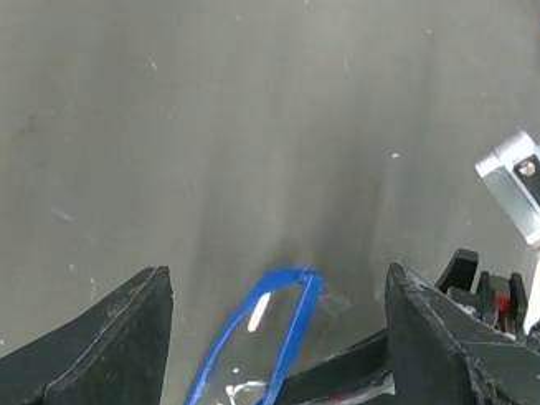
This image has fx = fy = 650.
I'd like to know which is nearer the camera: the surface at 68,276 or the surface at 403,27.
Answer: The surface at 68,276.
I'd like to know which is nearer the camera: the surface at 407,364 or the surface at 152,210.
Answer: The surface at 407,364.
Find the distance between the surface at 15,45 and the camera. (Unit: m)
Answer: 0.326 m.
